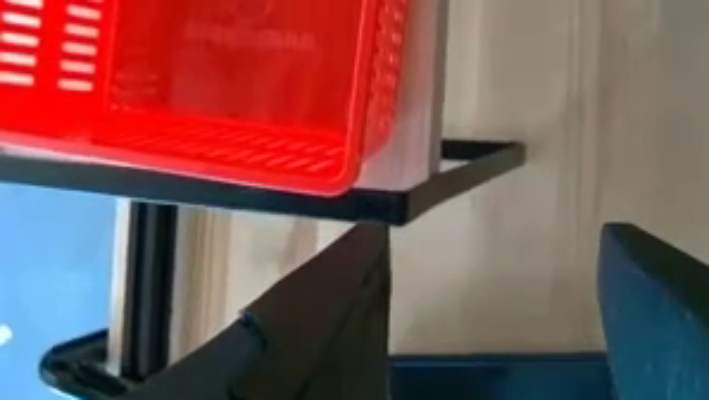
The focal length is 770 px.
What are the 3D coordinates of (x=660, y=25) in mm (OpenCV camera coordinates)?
(152, -87, 364)

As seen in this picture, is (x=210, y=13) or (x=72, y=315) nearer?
(x=210, y=13)

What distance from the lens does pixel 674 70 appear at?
0.362 meters

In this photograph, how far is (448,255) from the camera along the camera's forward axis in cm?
41.7

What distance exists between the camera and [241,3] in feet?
0.956

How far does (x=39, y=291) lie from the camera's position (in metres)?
1.725

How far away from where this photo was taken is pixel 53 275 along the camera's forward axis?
1.706 metres

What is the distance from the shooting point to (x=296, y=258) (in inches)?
17.93

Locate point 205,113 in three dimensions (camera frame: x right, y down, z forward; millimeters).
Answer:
(-56, -34, 301)

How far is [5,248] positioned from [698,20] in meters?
1.684

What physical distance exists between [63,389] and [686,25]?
1.343ft

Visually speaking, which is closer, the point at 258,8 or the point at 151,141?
the point at 151,141

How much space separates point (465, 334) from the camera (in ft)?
1.362

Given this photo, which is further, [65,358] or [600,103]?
[65,358]

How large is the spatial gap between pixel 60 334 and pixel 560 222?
1517 mm

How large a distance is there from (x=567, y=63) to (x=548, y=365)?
0.154 metres

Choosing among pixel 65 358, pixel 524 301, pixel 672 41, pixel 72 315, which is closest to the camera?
pixel 672 41

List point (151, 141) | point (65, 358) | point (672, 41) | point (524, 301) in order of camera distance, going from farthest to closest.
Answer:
1. point (65, 358)
2. point (524, 301)
3. point (672, 41)
4. point (151, 141)

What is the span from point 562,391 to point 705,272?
1.052 feet

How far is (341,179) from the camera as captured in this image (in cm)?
21.5

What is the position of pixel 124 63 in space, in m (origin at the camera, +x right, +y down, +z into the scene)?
(-0.090, -0.055, 0.313)

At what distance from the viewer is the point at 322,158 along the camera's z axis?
0.809 ft

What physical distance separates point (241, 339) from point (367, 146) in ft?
0.556
